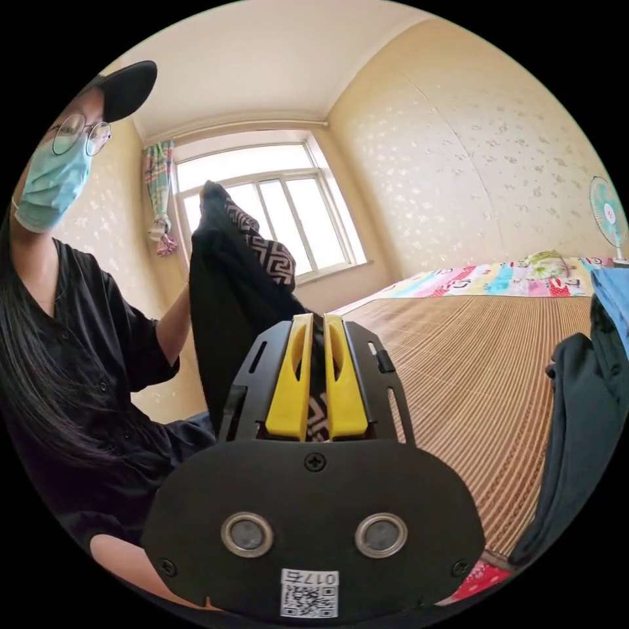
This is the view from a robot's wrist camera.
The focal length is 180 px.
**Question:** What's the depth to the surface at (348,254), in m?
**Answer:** 2.242 m

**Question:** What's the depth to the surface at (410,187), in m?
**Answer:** 1.430 m

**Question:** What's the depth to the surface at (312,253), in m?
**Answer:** 2.148 m

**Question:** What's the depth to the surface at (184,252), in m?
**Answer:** 1.578 m

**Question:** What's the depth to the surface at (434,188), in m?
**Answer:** 1.217 m

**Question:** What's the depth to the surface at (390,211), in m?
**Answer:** 1.817 m

